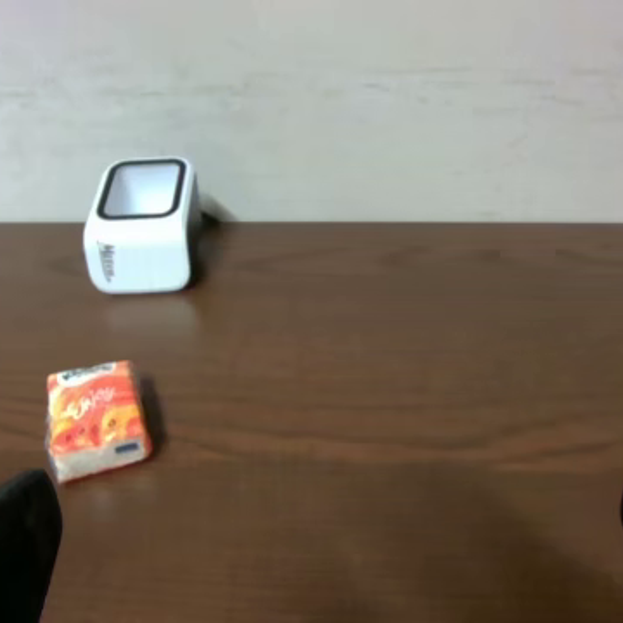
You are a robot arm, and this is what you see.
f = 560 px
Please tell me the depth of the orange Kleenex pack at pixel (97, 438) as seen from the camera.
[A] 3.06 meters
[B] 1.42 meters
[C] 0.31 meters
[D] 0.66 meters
[C] 0.31 meters
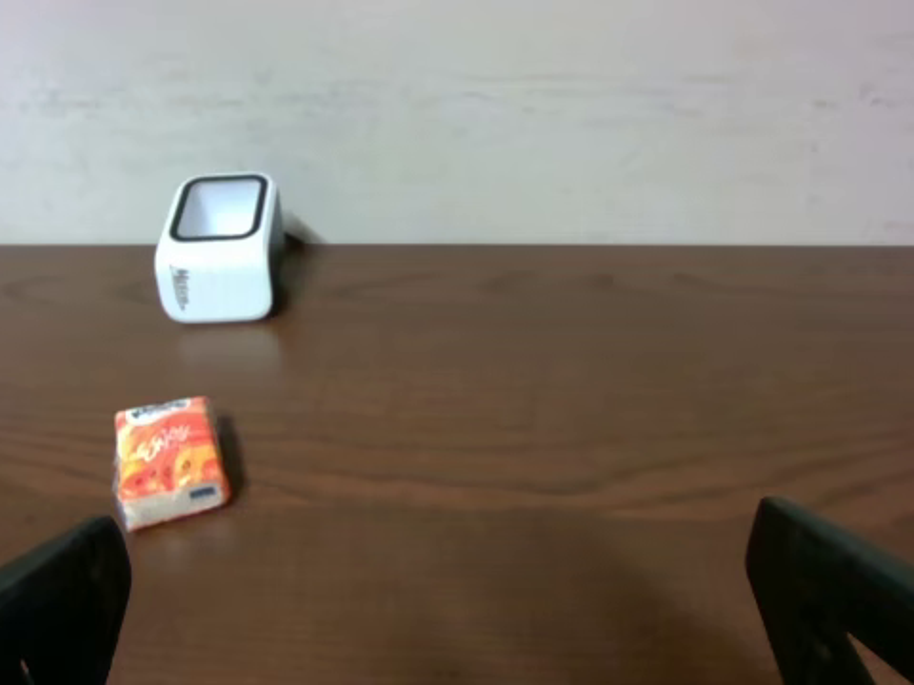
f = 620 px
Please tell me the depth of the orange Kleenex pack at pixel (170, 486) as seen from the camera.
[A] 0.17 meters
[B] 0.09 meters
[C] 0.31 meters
[C] 0.31 meters
